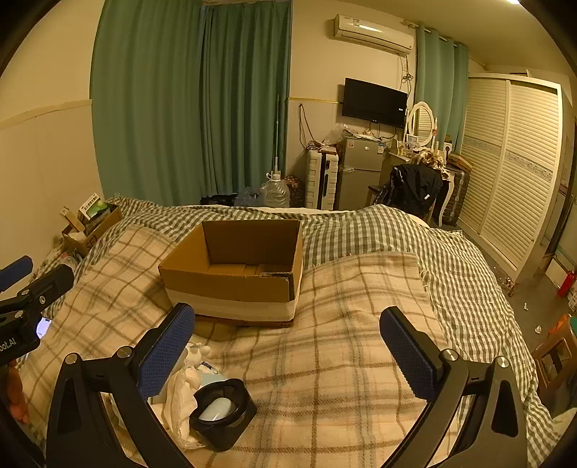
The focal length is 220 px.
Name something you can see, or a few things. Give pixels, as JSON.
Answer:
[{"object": "black square cup", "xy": [221, 412]}]

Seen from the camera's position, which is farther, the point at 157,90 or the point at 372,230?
the point at 157,90

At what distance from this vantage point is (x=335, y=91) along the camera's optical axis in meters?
1.897

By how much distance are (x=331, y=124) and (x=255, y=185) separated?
1083 millimetres

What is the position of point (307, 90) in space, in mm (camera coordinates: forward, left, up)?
(1916, -194, 1566)

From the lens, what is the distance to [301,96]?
195.7 centimetres

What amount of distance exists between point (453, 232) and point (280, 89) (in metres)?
2.132

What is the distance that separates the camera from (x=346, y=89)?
183.1 centimetres

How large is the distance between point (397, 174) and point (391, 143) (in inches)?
41.24

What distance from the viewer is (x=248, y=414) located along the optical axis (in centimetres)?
16.7

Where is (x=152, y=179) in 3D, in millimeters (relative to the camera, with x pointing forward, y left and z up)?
(1289, 937, 429)

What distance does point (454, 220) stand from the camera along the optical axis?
2.195 m

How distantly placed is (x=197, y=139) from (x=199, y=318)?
2.228 meters

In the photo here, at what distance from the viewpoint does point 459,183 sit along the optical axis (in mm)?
1941

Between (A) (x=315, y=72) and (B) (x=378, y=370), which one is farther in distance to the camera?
(A) (x=315, y=72)

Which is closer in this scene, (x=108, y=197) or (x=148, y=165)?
(x=108, y=197)

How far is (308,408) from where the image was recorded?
174 millimetres

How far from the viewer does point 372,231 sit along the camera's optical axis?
47.8 centimetres
